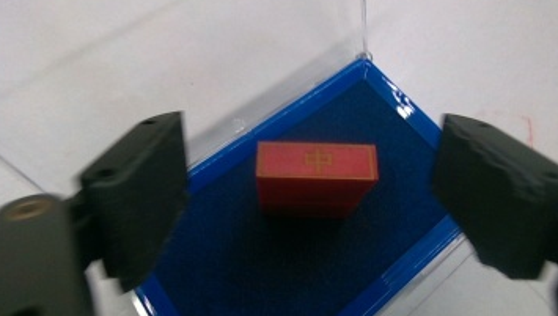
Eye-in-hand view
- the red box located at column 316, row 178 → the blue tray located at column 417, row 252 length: 58 mm
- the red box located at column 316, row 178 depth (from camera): 91 mm
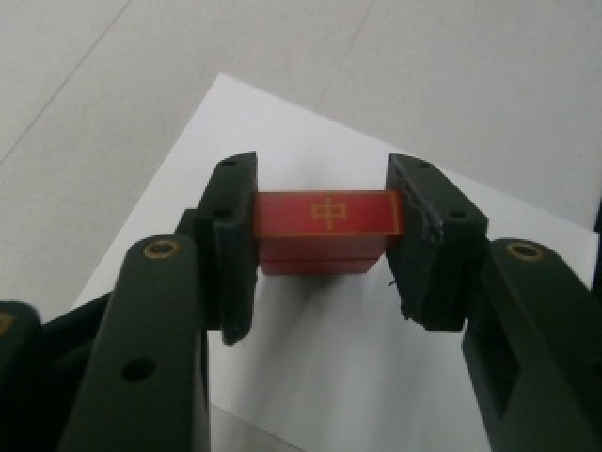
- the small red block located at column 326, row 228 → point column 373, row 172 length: 58 mm
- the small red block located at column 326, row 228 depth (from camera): 98 mm
